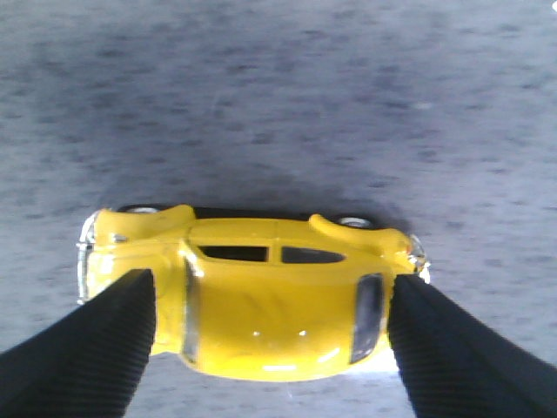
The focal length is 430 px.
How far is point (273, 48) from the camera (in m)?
0.134
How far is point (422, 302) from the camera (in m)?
0.098
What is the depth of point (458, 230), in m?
0.145
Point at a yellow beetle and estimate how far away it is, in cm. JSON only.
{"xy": [270, 296], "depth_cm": 11.6}
